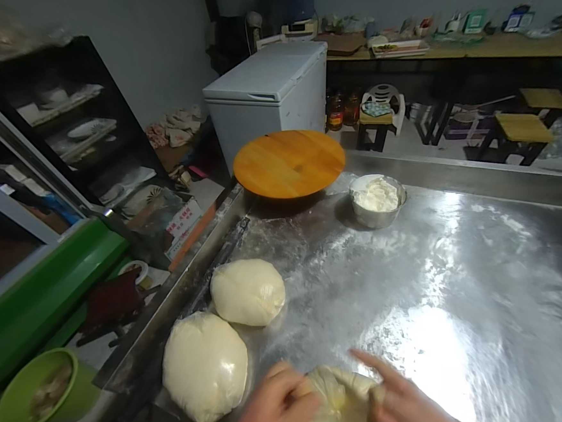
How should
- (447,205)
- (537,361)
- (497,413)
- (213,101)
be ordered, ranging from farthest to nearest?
(213,101) → (447,205) → (537,361) → (497,413)

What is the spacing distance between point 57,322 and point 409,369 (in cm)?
146.6

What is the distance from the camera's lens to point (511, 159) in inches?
69.58

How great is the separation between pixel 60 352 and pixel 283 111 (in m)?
1.658

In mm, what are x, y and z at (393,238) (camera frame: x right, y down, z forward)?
(312, 76, 663)

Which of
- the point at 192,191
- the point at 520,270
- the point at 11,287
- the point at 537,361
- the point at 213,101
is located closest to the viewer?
the point at 537,361

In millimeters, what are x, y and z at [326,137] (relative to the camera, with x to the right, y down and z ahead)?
(166, -271, 875)

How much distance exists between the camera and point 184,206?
147.5 cm

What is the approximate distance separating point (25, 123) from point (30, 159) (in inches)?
5.74

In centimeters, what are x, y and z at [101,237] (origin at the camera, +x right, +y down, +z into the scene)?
(-94.0, 13.9, 124.9)

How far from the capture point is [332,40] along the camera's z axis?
2296 mm

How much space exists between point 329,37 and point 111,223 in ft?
7.994

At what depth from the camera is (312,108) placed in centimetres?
189.6

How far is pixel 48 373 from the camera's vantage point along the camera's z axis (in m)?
1.079

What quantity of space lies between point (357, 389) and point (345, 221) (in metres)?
0.429

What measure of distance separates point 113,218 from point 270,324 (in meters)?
1.184

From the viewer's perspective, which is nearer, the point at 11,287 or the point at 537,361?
the point at 537,361

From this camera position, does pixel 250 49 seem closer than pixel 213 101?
No

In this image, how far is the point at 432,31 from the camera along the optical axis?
82.76 inches

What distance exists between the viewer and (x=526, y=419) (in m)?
0.398

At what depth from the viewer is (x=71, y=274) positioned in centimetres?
113.8

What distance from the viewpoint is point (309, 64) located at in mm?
1707

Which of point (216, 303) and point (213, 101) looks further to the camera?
point (213, 101)
